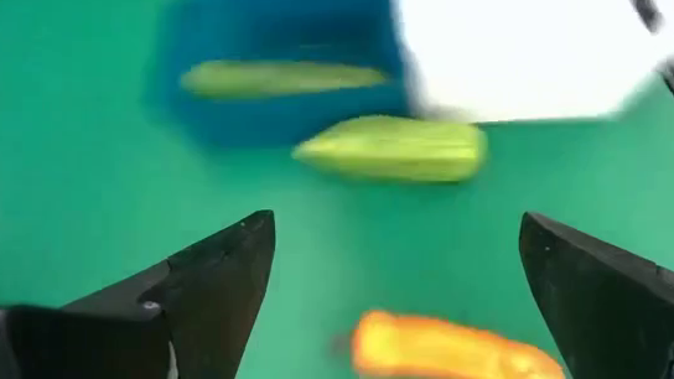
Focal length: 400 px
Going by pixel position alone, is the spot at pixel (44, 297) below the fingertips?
Yes.
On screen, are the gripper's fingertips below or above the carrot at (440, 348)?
Above.
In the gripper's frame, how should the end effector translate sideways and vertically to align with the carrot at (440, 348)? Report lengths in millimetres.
32 mm right / 115 mm down.
